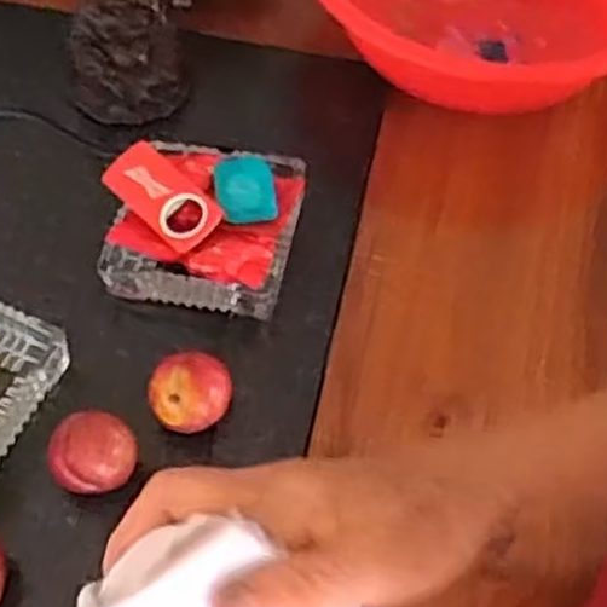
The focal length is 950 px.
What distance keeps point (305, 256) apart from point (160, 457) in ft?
0.551

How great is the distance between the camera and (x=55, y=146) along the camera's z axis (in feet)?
2.372

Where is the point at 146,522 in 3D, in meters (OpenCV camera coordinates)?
(-0.055, 0.077, 0.344)

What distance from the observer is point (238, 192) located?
63.6cm

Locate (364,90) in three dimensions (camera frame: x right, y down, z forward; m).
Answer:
(0.049, -0.171, 0.745)

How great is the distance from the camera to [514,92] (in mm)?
662

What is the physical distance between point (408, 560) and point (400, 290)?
35.6 cm

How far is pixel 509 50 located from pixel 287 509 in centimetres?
54.7

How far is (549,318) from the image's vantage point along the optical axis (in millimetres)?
656

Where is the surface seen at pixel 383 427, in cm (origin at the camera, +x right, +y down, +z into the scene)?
(5.1, 7.7, 60.9)

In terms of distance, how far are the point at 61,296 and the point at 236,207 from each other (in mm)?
141

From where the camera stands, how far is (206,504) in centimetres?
34.2

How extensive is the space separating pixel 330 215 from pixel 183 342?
0.142 m

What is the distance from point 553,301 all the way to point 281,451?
0.218 m

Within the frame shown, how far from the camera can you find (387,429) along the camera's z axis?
2.002ft

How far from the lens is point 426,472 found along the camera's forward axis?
32.9cm

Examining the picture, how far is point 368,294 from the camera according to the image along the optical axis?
0.647m

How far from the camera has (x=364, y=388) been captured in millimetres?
619
